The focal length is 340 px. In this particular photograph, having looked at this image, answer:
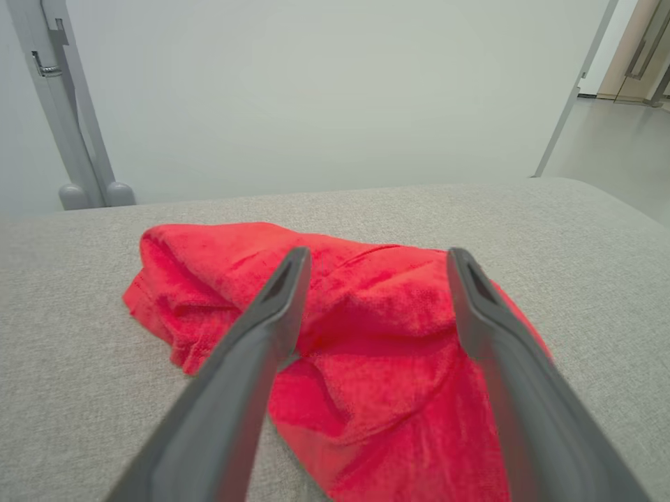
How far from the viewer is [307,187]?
70.6cm

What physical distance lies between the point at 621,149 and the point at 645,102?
166.4cm

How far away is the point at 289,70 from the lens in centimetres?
56.3

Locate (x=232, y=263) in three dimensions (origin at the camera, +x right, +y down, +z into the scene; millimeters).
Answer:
(-52, 6, 182)

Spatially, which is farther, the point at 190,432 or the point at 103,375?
the point at 103,375

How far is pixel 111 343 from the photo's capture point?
22.0 cm

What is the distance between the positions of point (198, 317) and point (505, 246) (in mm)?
298

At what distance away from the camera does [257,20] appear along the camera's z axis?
0.51 metres

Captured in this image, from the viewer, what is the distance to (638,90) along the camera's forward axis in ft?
9.17

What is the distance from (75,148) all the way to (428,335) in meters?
0.65

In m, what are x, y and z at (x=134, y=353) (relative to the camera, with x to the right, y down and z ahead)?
(-0.120, 0.062, 0.215)

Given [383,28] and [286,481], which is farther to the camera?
[383,28]

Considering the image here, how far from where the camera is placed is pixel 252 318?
80 mm

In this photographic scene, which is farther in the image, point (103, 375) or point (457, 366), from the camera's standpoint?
point (103, 375)

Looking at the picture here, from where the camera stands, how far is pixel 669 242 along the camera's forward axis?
0.40 m

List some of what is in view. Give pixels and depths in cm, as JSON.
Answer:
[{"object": "garment", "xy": [373, 348], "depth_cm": 15.7}]

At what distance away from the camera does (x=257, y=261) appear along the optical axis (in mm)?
180

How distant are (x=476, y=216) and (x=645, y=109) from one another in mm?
3952
